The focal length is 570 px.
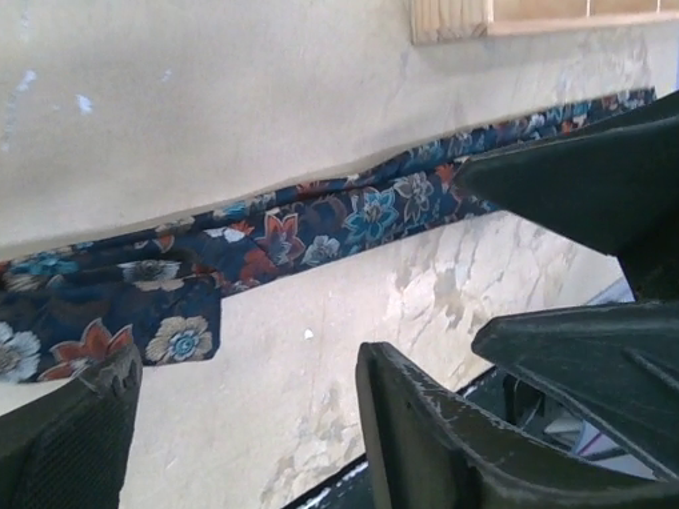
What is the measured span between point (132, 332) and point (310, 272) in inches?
4.95

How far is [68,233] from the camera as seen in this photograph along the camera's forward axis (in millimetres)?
214

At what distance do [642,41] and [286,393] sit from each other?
481 mm

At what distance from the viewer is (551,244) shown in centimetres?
49.3

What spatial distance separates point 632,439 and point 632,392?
16mm

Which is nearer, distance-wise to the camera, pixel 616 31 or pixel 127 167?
pixel 127 167

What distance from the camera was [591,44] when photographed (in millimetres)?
487

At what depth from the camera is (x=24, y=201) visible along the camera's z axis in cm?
20.1

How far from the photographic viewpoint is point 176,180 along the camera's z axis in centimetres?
24.4

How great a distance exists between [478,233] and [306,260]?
0.572 feet

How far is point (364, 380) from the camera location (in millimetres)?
144

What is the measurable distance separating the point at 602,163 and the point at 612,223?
29 mm

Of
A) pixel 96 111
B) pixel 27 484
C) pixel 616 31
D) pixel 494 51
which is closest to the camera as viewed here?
pixel 27 484

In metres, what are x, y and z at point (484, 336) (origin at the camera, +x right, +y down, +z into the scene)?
(0.038, 0.022, 0.155)

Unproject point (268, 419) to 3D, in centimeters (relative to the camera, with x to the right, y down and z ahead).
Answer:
(-3.8, 8.8, 30.4)

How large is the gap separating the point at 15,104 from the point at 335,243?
159mm

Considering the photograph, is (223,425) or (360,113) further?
(360,113)

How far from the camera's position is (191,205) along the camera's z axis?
25.0 centimetres

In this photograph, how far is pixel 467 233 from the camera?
40.4 centimetres

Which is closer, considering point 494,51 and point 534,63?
point 494,51

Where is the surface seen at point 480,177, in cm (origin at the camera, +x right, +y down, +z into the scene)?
(5.1, -2.8, 21.7)

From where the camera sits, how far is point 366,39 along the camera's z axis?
0.308 meters

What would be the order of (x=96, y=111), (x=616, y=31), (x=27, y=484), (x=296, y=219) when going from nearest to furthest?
(x=27, y=484)
(x=96, y=111)
(x=296, y=219)
(x=616, y=31)
